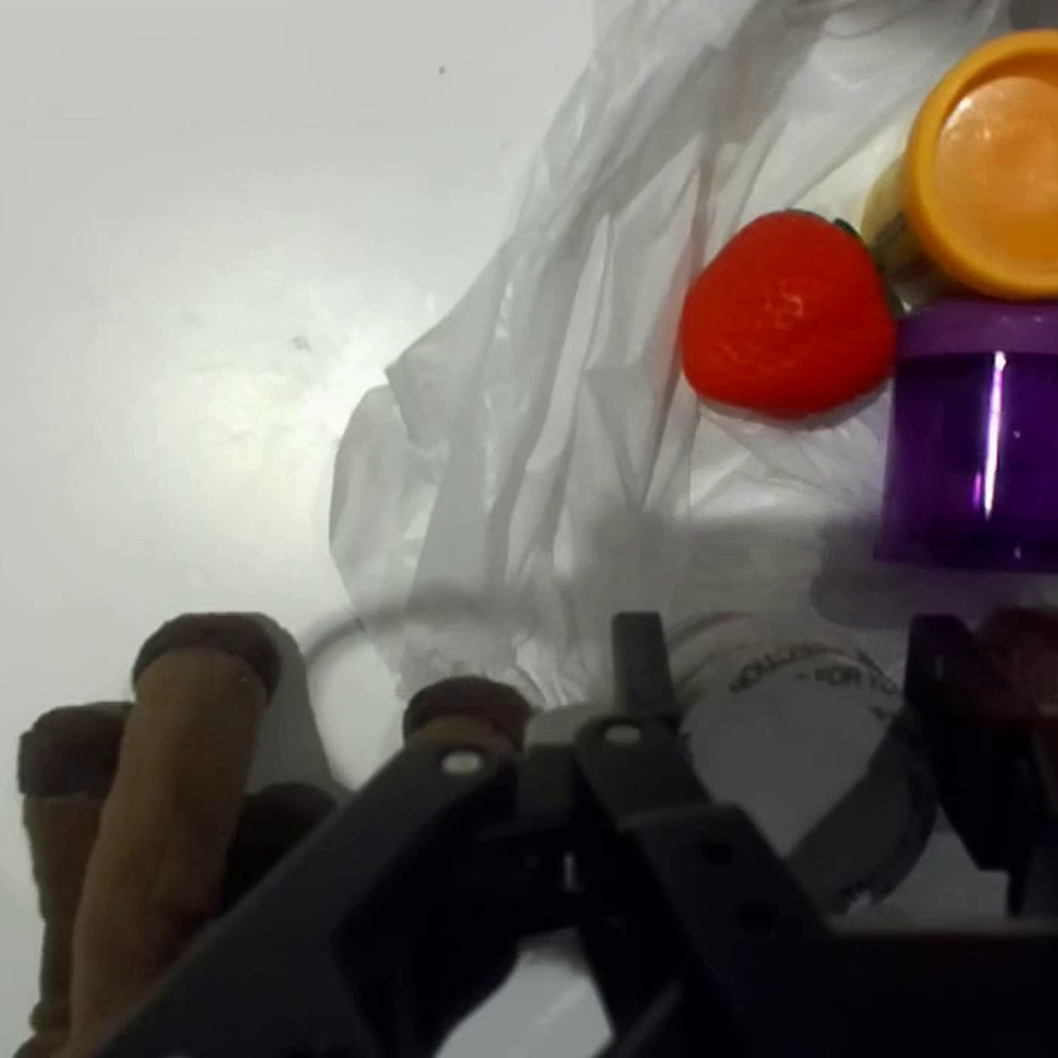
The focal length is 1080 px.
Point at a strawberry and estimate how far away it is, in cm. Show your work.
Position in the image: (785, 316)
Endpoints: (679, 343), (887, 291)
Span in the image = sqrt((887 - 679)^2 + (343 - 291)^2) = 214 px
Physical span ≈ 4.5 cm
Depth = focal length * physical span / span in the image = 1080 * 4.5 / 214 = 22.7 cm
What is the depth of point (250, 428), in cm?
25.8
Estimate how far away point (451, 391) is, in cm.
22.4
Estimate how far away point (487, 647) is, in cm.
23.1
